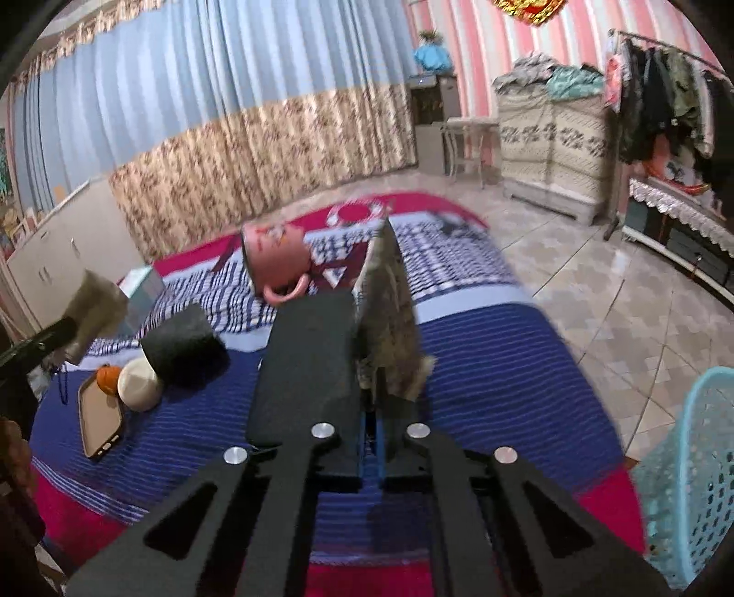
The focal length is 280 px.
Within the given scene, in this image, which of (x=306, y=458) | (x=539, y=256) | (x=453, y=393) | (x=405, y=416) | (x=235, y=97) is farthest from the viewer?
(x=235, y=97)

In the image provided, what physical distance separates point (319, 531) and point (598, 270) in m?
1.466

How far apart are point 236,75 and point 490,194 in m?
2.202

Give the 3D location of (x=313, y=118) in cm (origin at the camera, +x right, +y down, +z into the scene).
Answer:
(-47.7, -159.1, 206.1)

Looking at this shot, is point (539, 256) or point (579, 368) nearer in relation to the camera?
point (579, 368)

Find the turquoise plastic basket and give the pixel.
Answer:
(688, 459)

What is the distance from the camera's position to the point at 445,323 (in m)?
0.227

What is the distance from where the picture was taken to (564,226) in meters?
1.382

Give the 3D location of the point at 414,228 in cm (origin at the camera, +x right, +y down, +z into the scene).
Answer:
(5.9, -9.5, 35.6)

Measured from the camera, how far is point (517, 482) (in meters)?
0.052

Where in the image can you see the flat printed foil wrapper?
(388, 317)

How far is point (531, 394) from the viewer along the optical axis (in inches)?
6.53

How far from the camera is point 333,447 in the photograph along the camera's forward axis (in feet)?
0.244

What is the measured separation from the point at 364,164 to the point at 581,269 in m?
2.156

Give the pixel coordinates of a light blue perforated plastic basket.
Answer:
(688, 482)

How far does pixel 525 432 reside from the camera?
0.478 ft

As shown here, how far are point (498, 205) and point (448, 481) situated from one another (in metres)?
1.975

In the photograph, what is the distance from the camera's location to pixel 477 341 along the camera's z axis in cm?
20.8

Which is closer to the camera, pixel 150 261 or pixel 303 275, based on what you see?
pixel 303 275

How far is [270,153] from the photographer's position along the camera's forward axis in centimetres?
203.9
